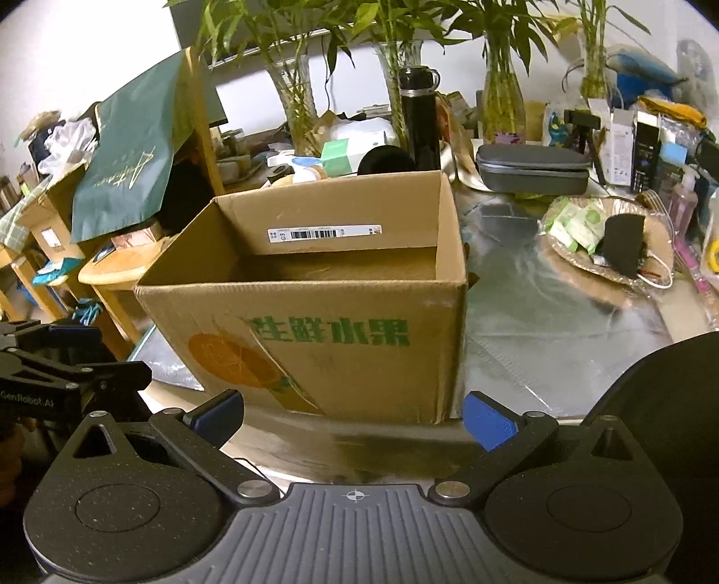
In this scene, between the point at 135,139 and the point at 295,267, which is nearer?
the point at 295,267

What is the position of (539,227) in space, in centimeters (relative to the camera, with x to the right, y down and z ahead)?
(28.0, -13.1, 44.9)

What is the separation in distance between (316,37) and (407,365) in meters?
1.29

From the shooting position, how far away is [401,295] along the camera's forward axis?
195mm

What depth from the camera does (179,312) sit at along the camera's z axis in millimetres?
249

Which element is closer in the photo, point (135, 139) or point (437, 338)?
point (437, 338)

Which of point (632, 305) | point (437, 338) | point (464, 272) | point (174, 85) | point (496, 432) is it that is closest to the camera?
point (496, 432)

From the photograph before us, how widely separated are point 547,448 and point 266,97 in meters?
1.48

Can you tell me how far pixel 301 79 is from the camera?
64.7 cm

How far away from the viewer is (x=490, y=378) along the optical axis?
32.9cm

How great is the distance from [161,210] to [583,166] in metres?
0.94

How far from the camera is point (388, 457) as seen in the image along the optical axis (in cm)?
35.4

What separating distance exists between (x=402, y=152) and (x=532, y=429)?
1.834 feet

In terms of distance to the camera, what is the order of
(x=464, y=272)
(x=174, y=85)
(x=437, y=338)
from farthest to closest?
(x=174, y=85) → (x=437, y=338) → (x=464, y=272)

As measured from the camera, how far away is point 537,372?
1.049 feet

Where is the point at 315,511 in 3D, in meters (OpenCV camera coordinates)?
(-0.007, 0.034, 0.051)

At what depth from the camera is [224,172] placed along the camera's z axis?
1057 mm

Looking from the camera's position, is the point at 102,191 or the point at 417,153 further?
the point at 102,191

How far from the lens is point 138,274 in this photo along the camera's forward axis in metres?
0.68

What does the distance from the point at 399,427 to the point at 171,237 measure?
746mm

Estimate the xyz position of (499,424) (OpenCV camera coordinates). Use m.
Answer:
(0.046, 0.036, 0.097)

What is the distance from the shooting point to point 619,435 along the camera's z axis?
0.07 meters

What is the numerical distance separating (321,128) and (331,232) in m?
0.52
